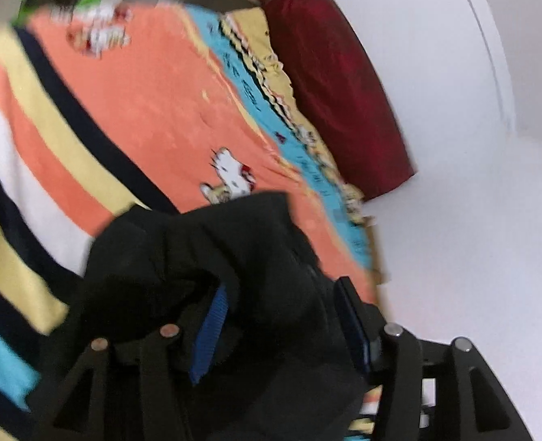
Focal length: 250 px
Operator: Please tell me the depth of the striped orange cartoon-cat fleece blanket at column 155, row 105 as seen from the camera. Round it. If something is missing from the image, reply can't see it.
Robot: 0.37 m, roughly.
